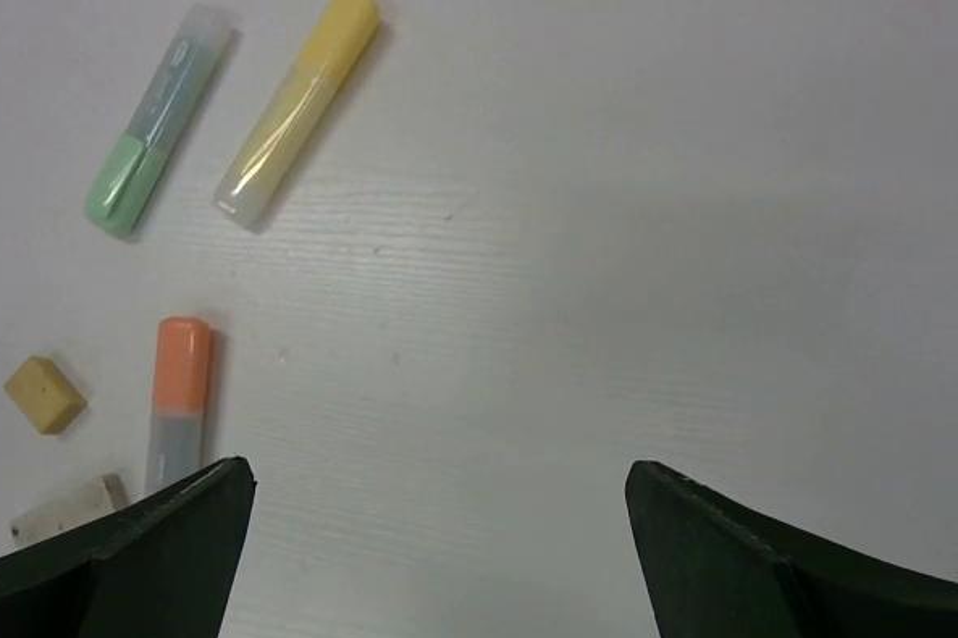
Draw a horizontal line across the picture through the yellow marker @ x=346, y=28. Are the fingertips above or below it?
below
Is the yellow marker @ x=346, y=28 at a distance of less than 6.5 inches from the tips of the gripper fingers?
no
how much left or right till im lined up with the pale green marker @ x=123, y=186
left: 5.8 inches
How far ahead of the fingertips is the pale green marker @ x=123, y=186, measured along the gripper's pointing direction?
7.1 inches
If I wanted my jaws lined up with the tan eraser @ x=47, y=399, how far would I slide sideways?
left: 7.2 inches
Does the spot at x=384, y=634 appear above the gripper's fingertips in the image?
no
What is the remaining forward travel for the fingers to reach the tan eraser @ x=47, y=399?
4.2 inches
